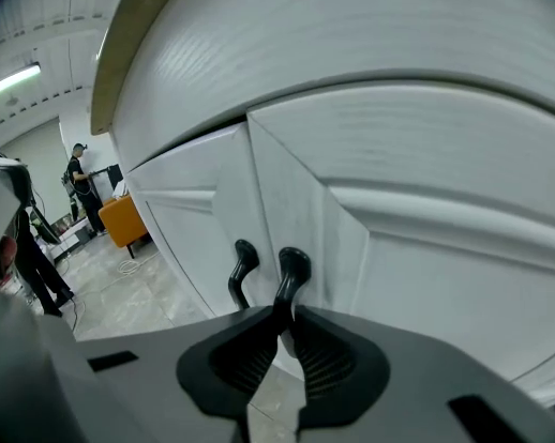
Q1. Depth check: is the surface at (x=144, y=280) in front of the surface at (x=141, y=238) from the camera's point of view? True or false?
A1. true

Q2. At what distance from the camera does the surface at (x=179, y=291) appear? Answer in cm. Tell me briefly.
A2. Approximately 83.4 cm.

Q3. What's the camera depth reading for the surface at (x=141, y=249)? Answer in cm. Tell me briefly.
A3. Estimated at 136.0 cm.

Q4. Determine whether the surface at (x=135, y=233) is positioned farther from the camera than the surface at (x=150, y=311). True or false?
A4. true

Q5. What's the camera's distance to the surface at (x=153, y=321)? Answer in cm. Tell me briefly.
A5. Close to 64.9 cm.

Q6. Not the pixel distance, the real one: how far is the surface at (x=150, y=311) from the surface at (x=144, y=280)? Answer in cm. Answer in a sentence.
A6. It's about 35.7 cm.

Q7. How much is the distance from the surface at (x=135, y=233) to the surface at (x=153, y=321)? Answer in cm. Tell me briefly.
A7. Best guess: 98.6 cm.

